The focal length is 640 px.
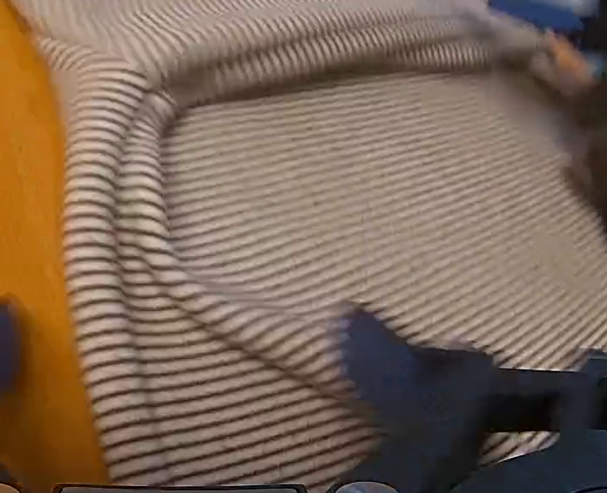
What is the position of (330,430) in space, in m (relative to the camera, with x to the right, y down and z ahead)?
(0.008, 0.048, 0.163)

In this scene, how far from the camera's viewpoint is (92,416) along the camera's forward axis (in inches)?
5.66

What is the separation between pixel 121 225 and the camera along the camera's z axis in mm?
169

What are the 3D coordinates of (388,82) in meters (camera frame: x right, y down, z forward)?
(0.035, -0.065, 0.251)

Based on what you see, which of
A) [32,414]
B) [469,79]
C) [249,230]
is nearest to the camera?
[32,414]

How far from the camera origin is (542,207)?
0.246m

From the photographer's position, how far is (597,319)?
224 millimetres

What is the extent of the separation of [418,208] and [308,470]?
0.102m

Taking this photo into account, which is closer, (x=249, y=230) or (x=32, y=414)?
(x=32, y=414)

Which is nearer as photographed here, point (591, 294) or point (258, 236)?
point (258, 236)

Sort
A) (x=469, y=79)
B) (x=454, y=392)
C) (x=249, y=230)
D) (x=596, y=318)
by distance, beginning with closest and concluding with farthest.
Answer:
(x=454, y=392) < (x=249, y=230) < (x=596, y=318) < (x=469, y=79)

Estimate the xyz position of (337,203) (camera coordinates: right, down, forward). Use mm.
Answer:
(11, -14, 209)

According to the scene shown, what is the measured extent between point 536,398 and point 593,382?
0.033ft

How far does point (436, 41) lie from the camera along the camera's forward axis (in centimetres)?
26.6

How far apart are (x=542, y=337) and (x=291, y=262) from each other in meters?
0.092

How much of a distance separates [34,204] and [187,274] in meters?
0.052

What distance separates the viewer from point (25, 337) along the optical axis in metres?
0.153

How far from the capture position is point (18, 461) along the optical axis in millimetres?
136

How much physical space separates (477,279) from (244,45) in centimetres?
11.2

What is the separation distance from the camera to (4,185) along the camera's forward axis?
0.175 metres

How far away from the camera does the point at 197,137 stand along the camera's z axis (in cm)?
20.0

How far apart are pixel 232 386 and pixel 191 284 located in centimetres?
2.9

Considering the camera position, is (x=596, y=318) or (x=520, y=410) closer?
(x=520, y=410)
